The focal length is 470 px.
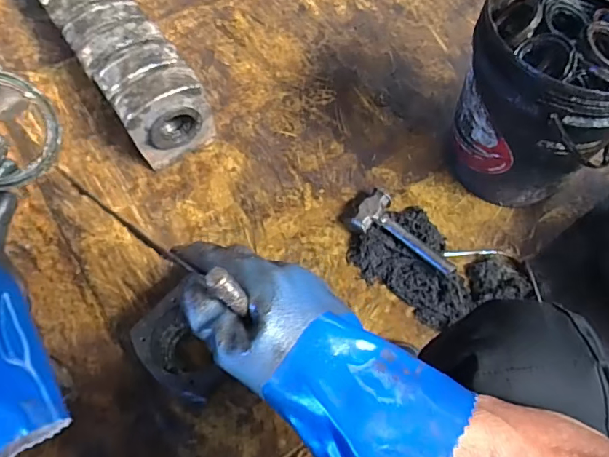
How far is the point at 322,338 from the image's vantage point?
303 mm

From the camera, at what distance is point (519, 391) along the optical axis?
337 mm

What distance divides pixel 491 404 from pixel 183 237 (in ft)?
2.49

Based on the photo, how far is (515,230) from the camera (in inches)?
37.88

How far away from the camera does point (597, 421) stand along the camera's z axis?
0.33 metres

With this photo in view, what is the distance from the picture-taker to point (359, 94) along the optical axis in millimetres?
1104

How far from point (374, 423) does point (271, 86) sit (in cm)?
96.4

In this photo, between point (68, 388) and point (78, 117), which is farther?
point (78, 117)

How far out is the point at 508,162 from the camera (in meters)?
0.82

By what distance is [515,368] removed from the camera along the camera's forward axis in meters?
0.34

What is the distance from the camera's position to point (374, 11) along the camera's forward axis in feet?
4.00

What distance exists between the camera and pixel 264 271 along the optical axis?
0.32 m

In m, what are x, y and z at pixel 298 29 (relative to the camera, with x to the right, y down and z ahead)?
(-0.014, -0.515, 1.192)

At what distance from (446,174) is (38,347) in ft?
2.81

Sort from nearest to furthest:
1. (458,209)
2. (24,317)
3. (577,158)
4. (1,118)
(24,317) < (577,158) < (458,209) < (1,118)

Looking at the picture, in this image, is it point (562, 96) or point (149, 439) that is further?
point (149, 439)

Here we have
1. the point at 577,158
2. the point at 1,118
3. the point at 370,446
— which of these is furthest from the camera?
the point at 1,118

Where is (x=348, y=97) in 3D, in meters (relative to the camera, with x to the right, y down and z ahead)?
(0.105, -0.313, 1.101)

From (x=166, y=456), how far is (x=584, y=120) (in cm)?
84.7

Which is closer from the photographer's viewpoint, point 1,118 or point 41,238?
point 41,238

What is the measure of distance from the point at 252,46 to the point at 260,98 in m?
0.17

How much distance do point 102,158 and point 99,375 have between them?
459 mm

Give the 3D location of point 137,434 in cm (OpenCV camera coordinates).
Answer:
(-27.5, 34.0, 83.6)
